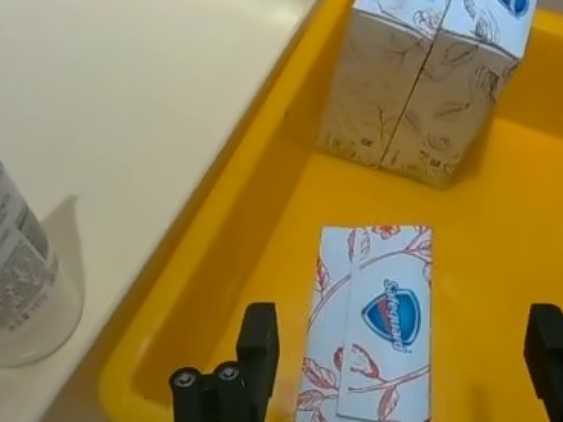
When you look at this photo, can you tell me which of the two, the lone white carton printed orange seen at (367,332) or point (499,61), is positioned farther away from the camera that took it? Answer: point (499,61)
What's the depth of point (78,317) in this frame? Use cm. Answer: 27.6
So how far away from us is point (34,66) in this picture? Use cm. Answer: 36.3
What's the straight distance from point (201,387) over to the lone white carton printed orange seen at (367,332)? Use cm. Answer: 4.6
How far off is point (198,254) from whoever took this picture? Use cm. Answer: 21.6
Estimate the depth separation of point (172,341) relative to point (242,337). Use cm. Answer: 5.3
Range to point (201,387)? Use cm. Answer: 14.8
What distance separates point (499,61) from point (172,341)? Use cm. Answer: 16.2
